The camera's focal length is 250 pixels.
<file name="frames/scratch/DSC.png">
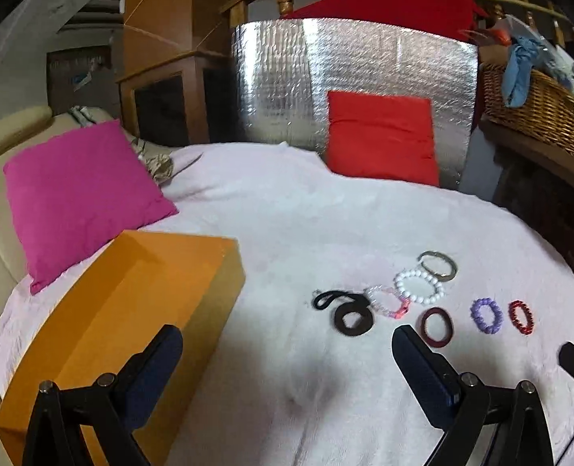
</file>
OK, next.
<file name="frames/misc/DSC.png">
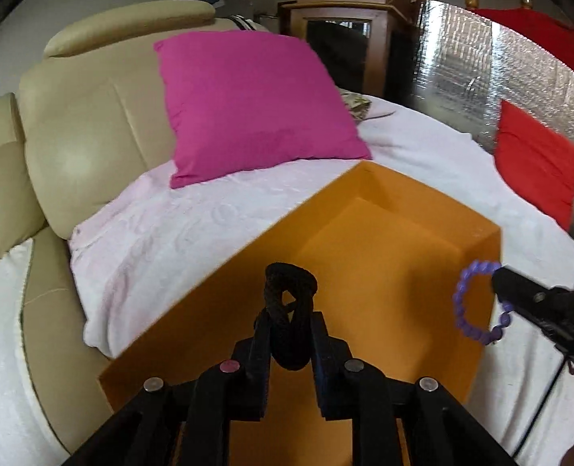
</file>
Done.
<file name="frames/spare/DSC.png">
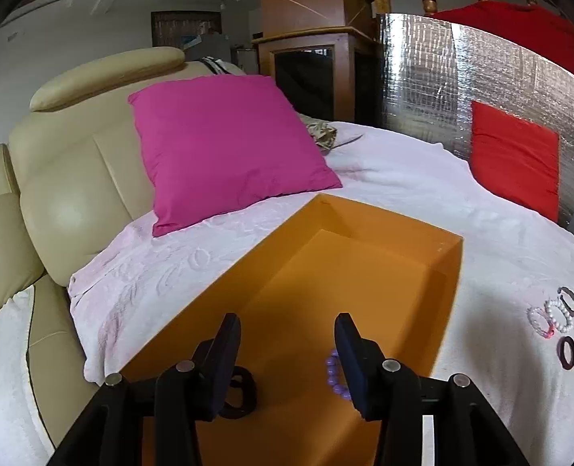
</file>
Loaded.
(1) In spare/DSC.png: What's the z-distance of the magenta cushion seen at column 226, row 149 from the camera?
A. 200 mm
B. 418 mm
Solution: B. 418 mm
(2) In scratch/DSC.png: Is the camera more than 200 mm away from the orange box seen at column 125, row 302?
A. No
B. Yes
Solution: B. Yes
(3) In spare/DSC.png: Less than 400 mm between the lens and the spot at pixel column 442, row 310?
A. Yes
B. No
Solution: A. Yes
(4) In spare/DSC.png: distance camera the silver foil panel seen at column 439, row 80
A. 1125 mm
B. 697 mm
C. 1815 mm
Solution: B. 697 mm
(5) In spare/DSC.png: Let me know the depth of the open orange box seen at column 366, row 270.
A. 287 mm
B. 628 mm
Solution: A. 287 mm
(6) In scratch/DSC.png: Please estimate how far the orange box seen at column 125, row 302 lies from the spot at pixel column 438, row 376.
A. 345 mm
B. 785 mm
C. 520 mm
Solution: A. 345 mm
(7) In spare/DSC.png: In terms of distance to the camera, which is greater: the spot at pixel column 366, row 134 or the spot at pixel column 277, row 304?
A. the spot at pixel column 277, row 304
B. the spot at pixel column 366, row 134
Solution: B. the spot at pixel column 366, row 134
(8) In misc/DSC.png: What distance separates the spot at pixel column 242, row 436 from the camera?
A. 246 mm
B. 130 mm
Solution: B. 130 mm
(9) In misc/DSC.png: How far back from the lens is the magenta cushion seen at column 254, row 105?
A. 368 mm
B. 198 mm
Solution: A. 368 mm
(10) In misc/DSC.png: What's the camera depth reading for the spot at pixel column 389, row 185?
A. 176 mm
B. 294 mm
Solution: B. 294 mm
